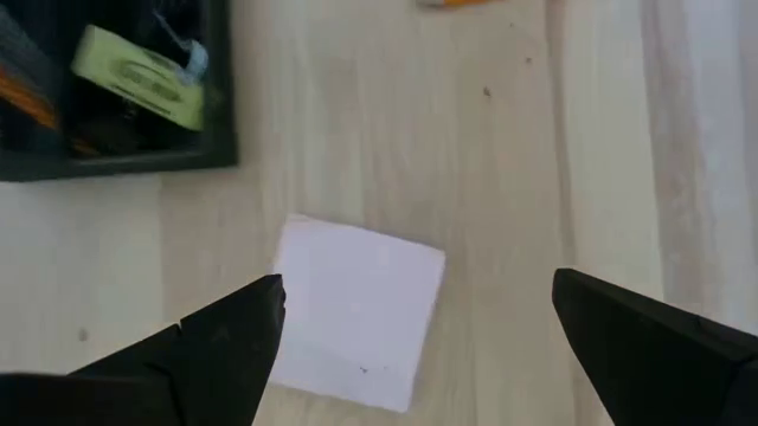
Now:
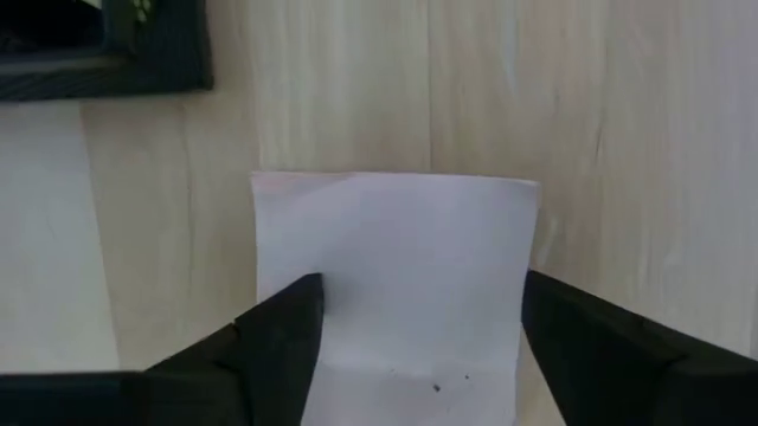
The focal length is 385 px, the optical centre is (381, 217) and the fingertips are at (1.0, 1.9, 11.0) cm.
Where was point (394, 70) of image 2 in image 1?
[342, 159]
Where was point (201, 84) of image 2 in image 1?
[233, 163]
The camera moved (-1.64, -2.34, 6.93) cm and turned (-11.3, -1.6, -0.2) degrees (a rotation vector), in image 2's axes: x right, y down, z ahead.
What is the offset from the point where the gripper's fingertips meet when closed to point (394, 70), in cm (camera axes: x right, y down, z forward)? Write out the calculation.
Same point in image 1: (342, 159)
Lens distortion: small
Corrected for the turn = (342, 159) rotated by (11.3, 1.6, 0.2) degrees = (351, 78)
Parallax in x = 351 - 394 = -43 px
Pixels from centre = 351 - 381 = -30 px
Depth = (focal length * move right - pixels from centre * move ahead) / parallax = (385 * (-1.64) - (-30) * 6.93) / (-43) = (-631.4 - (-207.9)) / (-43) = -423.5 / (-43) = 9.8 cm
Right of the camera = (x - centre x) * depth / focal length = (394 - 381) * 9.8 / 385 = 0.3 cm
Down from the camera = (y - centre y) * depth / focal length = (70 - 217) * 9.8 / 385 = -3.7 cm
Offset = (right, down, depth) - fingertips = (0.3, -3.7, 9.8) - (1.0, 1.9, 11.0) = (-0.7, -5.6, -1.2) cm
Between the fingers? no
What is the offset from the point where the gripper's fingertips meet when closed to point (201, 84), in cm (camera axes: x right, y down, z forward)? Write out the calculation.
Same point in image 1: (233, 163)
Lens distortion: small
Corrected for the turn = (233, 163) rotated by (11.3, 1.6, 0.2) degrees = (239, 83)
Parallax in x = 239 - 201 = 38 px
Pixels from centre = 239 - 381 = -142 px
Depth = (focal length * move right - pixels from centre * move ahead) / parallax = (385 * (-1.64) - (-142) * 6.93) / 38 = (-631.4 - (-984.06)) / 38 = 352.66 / 38 = 9.3 cm
Right of the camera = (x - centre x) * depth / focal length = (201 - 381) * 9.3 / 385 = -4.3 cm
Down from the camera = (y - centre y) * depth / focal length = (84 - 217) * 9.3 / 385 = -3.2 cm
Offset = (right, down, depth) - fingertips = (-4.3, -3.2, 9.3) - (1.0, 1.9, 11.0) = (-5.3, -5.1, -1.7) cm
Between the fingers? no
